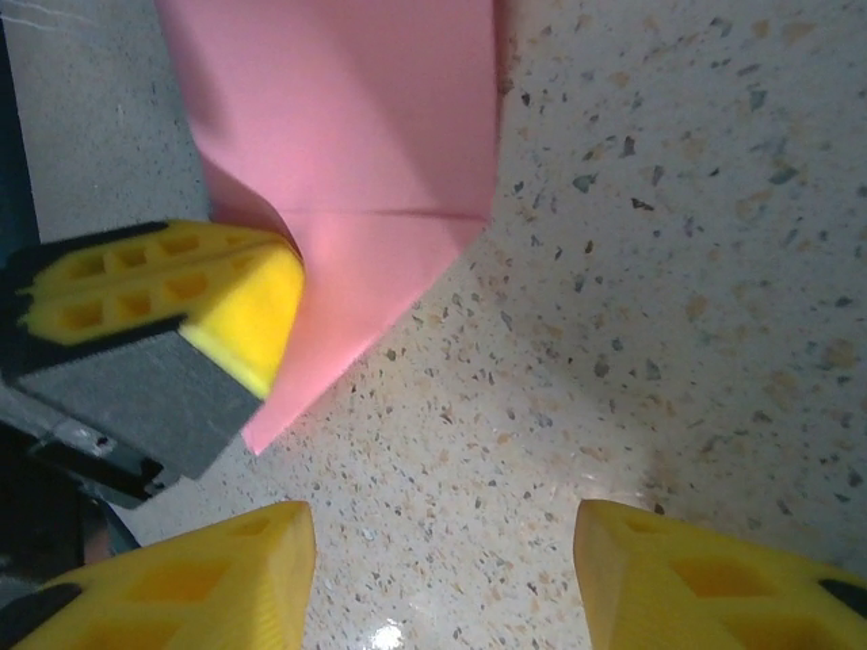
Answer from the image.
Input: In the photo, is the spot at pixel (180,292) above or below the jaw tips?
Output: above
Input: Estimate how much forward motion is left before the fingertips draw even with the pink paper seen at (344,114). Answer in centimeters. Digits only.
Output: 7.1
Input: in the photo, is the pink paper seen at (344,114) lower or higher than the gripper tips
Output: higher
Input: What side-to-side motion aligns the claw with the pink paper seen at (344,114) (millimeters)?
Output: left: 24
